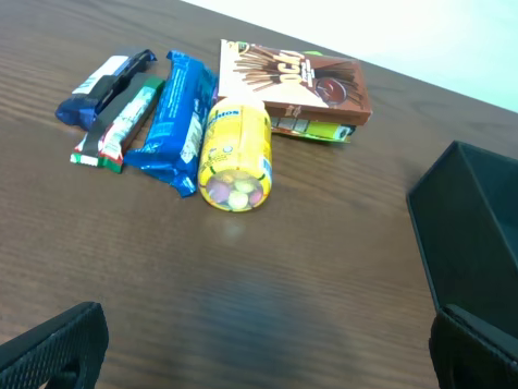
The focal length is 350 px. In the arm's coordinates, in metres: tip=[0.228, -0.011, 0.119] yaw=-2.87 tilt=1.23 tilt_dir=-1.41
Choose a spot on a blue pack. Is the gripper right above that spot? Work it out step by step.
Blue pack: pixel (168, 158)
Going straight down, the gripper lands: below the image
Offset right in the image ≈ -0.047 m
Offset up in the image ≈ 0.158 m
Image right, in the arm's axes = (cos(yaw), sin(yaw)) = (cos(-2.87), sin(-2.87)) = (-0.963, -0.268)
Image up, in the arm's axes = (-sin(yaw), cos(yaw)) = (0.268, -0.963)
Move = offset right × image right + offset up × image up = -0.047 × (-0.963, -0.268) + 0.158 × (0.268, -0.963) = (0.088, -0.140) m
Target = tip + move = (0.228, -0.011) + (0.088, -0.140) = (0.316, -0.151) m
Distance to move = √(0.088² + (-0.140)²) = 0.165 m
Lined up (within 0.02 m)? 0.165 ≥ 0.02, so no
